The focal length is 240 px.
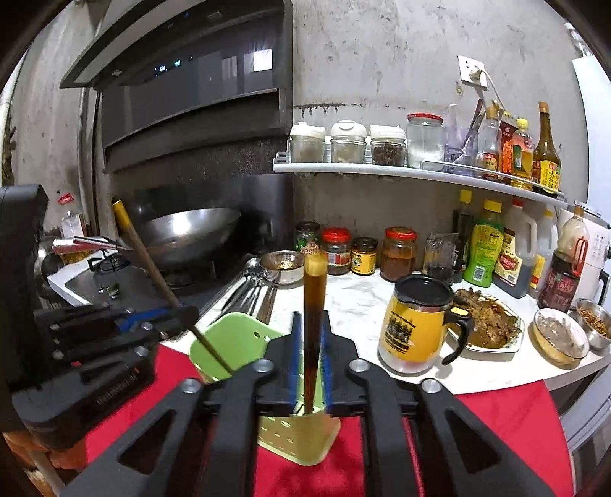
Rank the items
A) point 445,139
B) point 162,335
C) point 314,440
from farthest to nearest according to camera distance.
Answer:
point 445,139, point 314,440, point 162,335

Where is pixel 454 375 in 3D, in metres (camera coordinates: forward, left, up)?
(0.293, -0.236, -0.184)

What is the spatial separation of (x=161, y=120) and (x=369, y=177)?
27.40 inches

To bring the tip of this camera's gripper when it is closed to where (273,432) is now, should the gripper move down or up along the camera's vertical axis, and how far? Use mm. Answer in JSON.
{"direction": "down", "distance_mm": 124}

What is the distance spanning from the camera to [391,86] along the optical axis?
18.21 inches

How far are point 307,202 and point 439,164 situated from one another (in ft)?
1.199

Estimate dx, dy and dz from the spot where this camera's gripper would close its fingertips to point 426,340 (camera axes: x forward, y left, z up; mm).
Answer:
(142, -156, -68)

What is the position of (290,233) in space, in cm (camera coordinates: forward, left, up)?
(69.2, 5.4, 8.1)

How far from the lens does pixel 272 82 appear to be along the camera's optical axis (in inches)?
18.78

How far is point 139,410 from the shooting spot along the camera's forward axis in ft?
0.727

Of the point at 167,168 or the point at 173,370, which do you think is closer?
the point at 173,370

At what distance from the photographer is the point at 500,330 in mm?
320

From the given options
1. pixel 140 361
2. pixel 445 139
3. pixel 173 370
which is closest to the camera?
pixel 140 361

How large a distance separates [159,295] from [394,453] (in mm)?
607

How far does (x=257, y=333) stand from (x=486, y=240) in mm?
599

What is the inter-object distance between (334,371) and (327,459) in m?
0.226

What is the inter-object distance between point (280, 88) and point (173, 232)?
52.6 cm

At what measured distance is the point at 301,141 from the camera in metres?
0.485

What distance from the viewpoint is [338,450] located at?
0.207 m

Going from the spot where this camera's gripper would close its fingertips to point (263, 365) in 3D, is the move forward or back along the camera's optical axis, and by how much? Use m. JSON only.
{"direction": "back", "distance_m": 0.056}

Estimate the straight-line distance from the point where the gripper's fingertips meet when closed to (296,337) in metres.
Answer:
0.037

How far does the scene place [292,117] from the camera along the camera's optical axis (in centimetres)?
55.7

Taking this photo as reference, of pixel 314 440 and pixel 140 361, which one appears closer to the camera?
pixel 140 361

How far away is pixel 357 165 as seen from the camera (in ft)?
1.485

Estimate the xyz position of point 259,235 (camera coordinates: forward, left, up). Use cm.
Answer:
(71.7, 15.2, 7.8)

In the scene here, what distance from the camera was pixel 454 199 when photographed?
53.3 cm

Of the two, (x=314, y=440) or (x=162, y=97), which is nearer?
(x=314, y=440)
